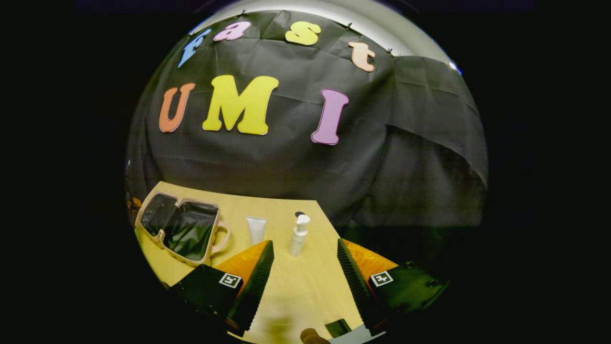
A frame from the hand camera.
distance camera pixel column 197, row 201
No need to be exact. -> 19 in
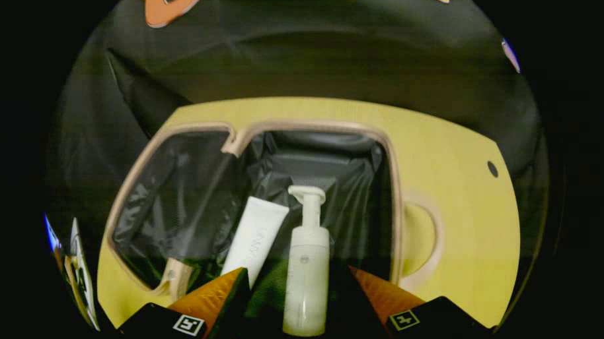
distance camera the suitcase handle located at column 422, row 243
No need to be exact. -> 10 in
